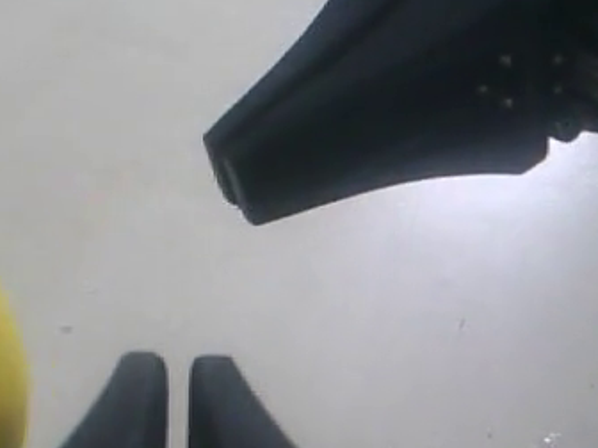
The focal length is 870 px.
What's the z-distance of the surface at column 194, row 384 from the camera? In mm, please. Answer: 106
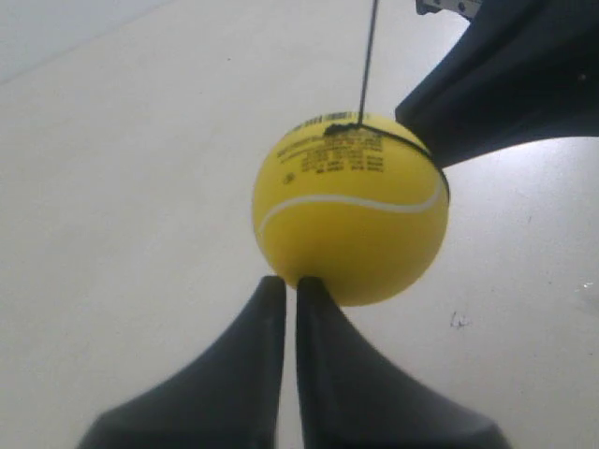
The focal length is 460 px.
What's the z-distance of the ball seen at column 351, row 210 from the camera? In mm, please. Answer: 115
